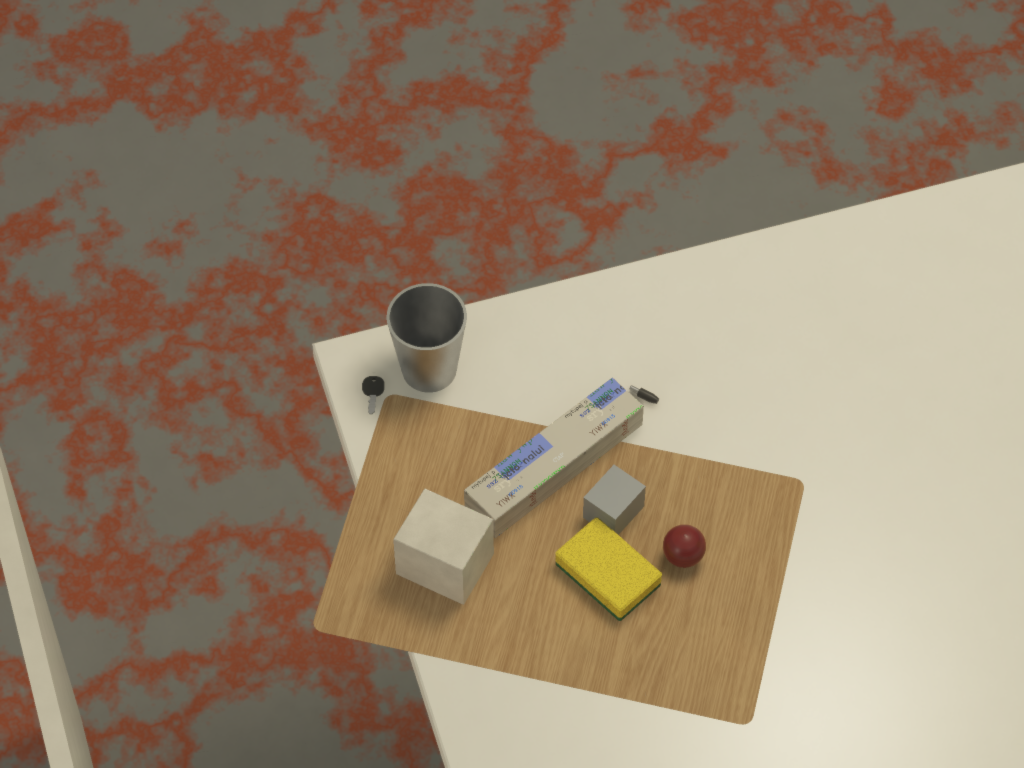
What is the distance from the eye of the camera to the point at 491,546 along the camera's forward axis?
110.39 inches

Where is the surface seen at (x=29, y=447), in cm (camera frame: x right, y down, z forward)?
(-62.9, 8.3, 371.7)

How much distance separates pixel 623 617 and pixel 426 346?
37.2cm

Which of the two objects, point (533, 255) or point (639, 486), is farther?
point (533, 255)

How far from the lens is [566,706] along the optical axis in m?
2.737

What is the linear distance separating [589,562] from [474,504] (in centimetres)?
13.0

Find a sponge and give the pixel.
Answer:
(608, 569)

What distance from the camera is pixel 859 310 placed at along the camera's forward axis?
298.1cm

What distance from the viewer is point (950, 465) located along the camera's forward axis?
2880mm

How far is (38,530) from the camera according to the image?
365.0 centimetres

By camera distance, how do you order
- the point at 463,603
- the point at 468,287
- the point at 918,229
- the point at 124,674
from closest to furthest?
the point at 463,603 → the point at 918,229 → the point at 124,674 → the point at 468,287

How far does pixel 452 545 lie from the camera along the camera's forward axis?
2750mm

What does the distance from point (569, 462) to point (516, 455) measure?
5.3cm

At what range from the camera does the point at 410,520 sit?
9.071 feet

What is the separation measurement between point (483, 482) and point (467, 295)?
1.040m

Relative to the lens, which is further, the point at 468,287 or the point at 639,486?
the point at 468,287

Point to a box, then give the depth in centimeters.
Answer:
[444, 546], 274.9 centimeters

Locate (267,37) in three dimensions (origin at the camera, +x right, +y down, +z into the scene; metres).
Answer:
(-0.350, -0.496, 4.082)

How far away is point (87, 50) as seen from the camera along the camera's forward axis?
407.0 centimetres
